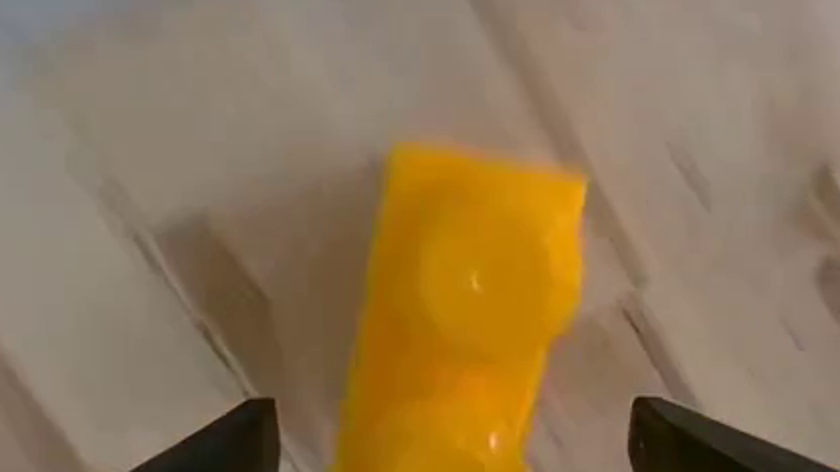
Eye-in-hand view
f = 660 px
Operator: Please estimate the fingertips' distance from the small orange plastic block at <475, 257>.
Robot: Around 3.4 cm to the small orange plastic block at <475, 257>.
